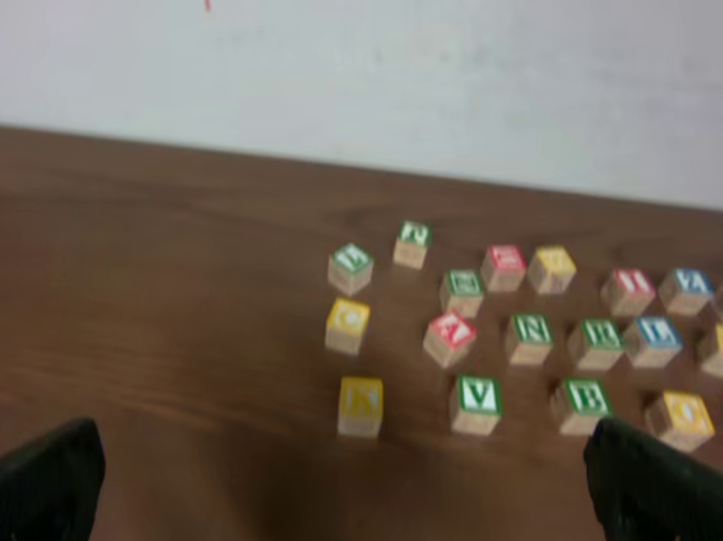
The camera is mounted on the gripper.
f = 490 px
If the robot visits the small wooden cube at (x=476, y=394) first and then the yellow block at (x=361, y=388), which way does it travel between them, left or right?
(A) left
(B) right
(A)

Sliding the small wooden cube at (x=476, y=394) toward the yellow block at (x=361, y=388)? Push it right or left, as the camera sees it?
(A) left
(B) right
(A)

